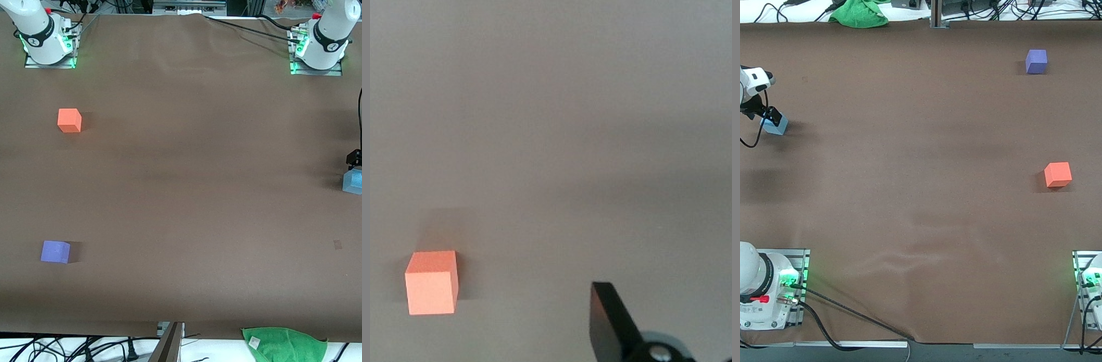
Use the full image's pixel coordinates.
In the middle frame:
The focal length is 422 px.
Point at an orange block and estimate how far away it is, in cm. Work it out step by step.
Location: (433, 282)
Edge pixels: (430, 252), (433, 315)
Size in the image = sqrt((433 - 430)^2 + (315 - 252)^2) = 63 px
Real size ≈ 8.3 cm
Depth = focal length * real size / size in the image = 422 * 8.3 / 63 = 55.6 cm
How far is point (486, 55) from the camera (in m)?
0.541
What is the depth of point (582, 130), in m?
0.562
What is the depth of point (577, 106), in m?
0.555
